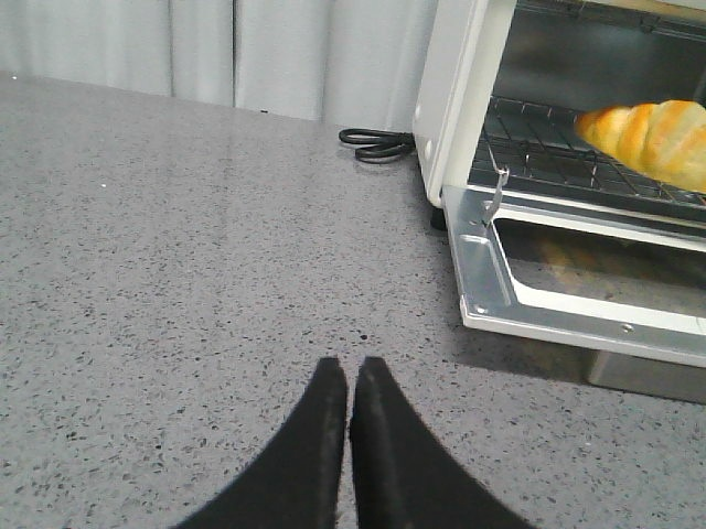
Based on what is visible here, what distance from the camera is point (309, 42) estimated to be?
2.059 feet

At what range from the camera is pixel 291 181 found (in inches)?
19.13

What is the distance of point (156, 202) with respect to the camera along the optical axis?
407 millimetres

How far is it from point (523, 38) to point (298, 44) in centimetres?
24.7

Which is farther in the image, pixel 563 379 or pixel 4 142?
pixel 4 142

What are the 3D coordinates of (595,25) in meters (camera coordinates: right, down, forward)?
(0.237, -0.213, 0.539)

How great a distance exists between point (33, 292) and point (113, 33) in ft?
1.44

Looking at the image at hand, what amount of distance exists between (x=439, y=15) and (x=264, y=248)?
28.0 centimetres

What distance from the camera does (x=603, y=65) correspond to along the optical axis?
558 mm

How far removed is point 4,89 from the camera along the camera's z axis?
0.59 meters

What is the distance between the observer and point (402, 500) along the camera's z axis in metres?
0.07

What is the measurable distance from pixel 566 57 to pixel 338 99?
0.856 ft

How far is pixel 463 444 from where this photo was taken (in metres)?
0.24

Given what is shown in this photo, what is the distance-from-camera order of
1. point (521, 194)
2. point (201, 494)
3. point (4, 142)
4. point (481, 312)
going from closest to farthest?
point (201, 494)
point (481, 312)
point (521, 194)
point (4, 142)

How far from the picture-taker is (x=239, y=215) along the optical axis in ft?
1.34

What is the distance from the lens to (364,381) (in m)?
0.10

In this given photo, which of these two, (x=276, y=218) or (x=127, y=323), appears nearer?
(x=127, y=323)

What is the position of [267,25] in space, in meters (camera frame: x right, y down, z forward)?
(-0.097, -0.245, 0.617)

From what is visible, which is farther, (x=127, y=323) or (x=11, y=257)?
(x=11, y=257)

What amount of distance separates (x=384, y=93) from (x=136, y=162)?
1.038ft

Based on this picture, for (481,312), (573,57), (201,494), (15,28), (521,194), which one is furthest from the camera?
(15,28)

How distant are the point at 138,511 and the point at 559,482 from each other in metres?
0.17

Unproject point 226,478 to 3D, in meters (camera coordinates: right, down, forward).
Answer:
(-0.049, 0.091, 0.211)
